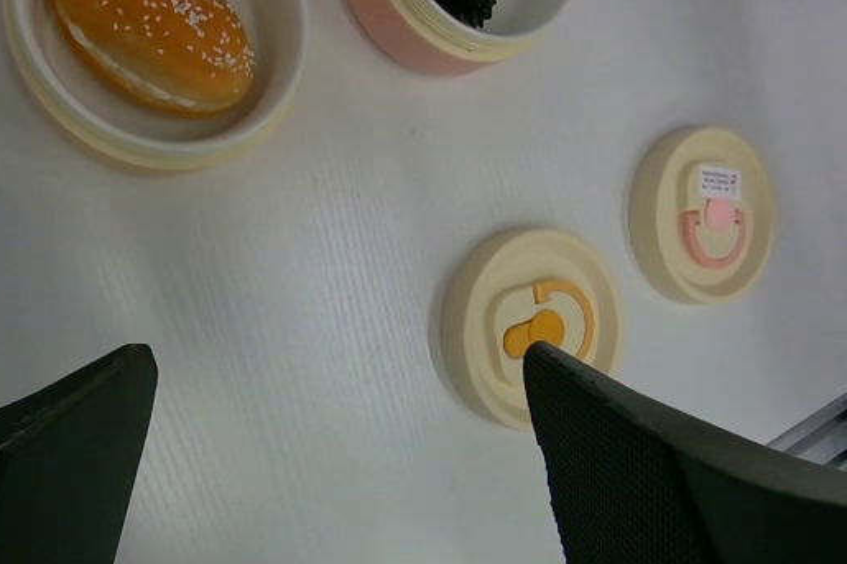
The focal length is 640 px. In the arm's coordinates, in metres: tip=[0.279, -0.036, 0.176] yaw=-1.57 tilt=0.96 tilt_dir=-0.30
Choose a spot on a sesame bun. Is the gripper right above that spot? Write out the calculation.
Sesame bun: at (143, 20)
Spot straight below the gripper: (203, 329)
Gap right in the image ≈ -0.034 m
Gap up in the image ≈ 0.114 m
Image right, in the arm's axes = (cos(yaw), sin(yaw)) = (cos(-1.57), sin(-1.57)) = (0.001, -1.000)
Image up, in the arm's axes = (-sin(yaw), cos(yaw)) = (1.000, 0.001)
Move = gap right × image right + gap up × image up = -0.034 × (0.001, -1.000) + 0.114 × (1.000, 0.001) = (0.114, 0.034) m
Target = tip + move = (0.279, -0.036) + (0.114, 0.034) = (0.393, -0.002) m
Length of the move = √(0.114² + 0.034²) = 0.119 m
Lined up (within 0.02 m)? 0.119 ≥ 0.02, so no
